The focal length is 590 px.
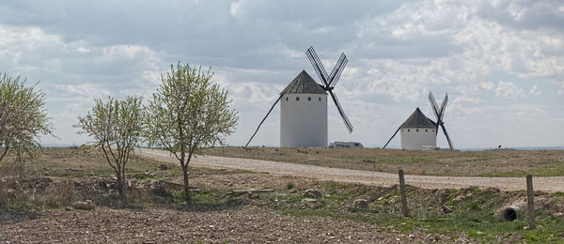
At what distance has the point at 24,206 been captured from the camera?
25438 mm

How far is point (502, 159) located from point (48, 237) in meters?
48.2

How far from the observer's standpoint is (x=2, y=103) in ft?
93.5

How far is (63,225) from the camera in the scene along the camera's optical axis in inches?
850

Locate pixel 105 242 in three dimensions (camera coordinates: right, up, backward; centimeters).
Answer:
(-551, -378, -1859)

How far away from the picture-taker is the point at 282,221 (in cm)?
2314

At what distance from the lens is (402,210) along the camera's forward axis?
79.8 ft

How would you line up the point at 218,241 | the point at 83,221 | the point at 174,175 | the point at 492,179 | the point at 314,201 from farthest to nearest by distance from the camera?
the point at 174,175 → the point at 492,179 → the point at 314,201 → the point at 83,221 → the point at 218,241

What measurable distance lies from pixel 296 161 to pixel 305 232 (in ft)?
110

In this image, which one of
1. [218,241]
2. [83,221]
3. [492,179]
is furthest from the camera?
[492,179]

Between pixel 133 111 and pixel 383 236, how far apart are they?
53.4 ft

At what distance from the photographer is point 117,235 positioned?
19906 millimetres

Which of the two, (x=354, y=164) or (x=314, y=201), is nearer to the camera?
(x=314, y=201)

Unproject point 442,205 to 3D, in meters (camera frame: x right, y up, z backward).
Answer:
(6.79, -3.52, -25.19)

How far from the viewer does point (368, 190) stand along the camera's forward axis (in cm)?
2861

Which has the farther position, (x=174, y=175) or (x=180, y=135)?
(x=174, y=175)

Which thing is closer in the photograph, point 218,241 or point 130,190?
point 218,241

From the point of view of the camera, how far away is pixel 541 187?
26453mm

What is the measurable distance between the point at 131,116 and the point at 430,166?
28.7m

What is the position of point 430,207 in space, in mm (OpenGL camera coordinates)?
(6323, -3650, -25234)

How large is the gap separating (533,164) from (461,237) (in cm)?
3182

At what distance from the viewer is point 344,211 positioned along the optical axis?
25.4 meters

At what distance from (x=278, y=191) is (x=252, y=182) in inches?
162
